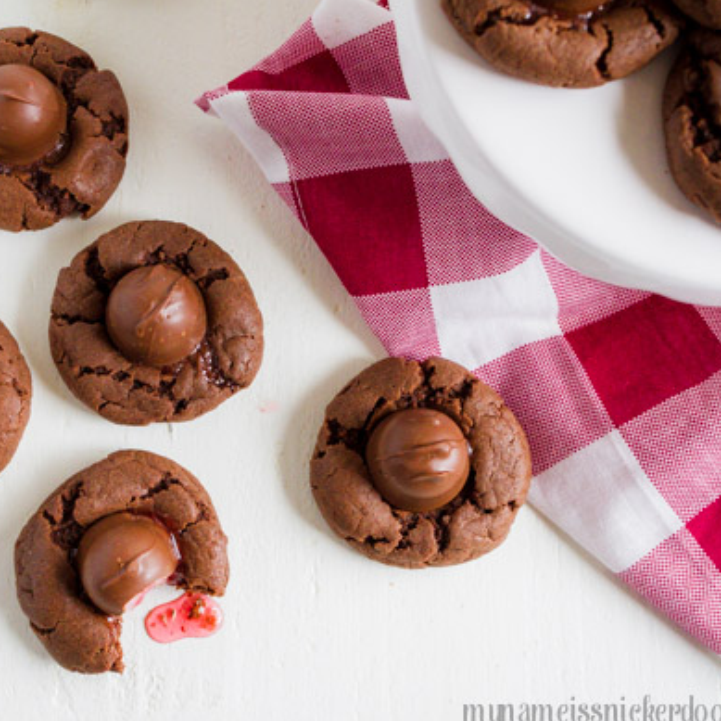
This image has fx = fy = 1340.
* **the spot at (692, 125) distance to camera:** 9.4 inches
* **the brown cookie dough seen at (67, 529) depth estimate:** 12.4 inches
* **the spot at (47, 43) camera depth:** 12.8 inches
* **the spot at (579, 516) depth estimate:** 12.6 inches
